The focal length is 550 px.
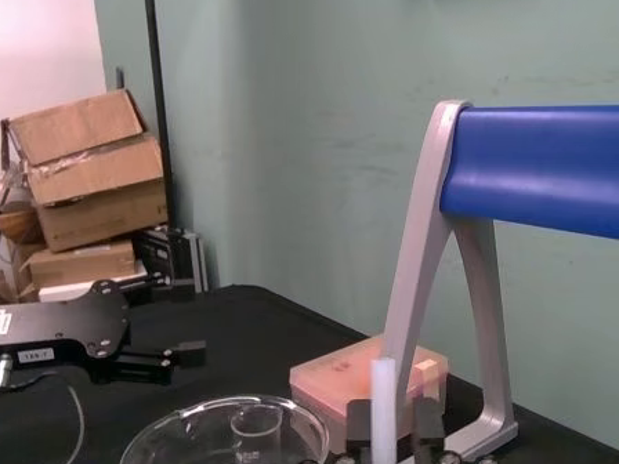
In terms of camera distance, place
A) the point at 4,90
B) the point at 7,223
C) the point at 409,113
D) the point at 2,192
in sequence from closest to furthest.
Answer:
the point at 409,113 → the point at 2,192 → the point at 7,223 → the point at 4,90

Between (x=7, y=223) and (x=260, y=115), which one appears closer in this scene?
(x=260, y=115)

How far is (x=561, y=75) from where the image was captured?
2.189 feet

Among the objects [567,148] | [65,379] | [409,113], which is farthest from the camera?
[409,113]

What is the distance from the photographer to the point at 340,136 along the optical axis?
1091 mm

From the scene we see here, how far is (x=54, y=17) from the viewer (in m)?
2.38

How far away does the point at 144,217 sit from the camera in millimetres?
1853

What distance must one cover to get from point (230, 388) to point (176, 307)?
278mm

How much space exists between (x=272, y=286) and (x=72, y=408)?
3.036 feet

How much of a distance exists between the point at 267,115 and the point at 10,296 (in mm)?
1639

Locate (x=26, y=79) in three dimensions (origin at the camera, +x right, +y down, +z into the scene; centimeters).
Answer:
(-117.5, -64.0, 236.8)

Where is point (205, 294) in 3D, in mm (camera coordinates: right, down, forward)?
(-157, 96, 850)

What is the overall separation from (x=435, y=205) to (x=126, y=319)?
9.33 inches

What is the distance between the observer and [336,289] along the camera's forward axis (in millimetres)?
1203

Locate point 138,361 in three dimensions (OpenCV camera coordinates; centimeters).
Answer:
(-11.5, 8.8, 38.2)

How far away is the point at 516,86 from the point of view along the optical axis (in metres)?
0.73

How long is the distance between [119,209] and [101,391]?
1317 millimetres

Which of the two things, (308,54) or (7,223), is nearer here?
(308,54)

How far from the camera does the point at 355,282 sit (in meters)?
1.14

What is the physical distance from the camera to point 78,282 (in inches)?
67.68

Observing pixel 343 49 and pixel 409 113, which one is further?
pixel 343 49

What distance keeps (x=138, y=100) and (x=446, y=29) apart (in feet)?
5.33

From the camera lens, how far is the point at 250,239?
1.52m
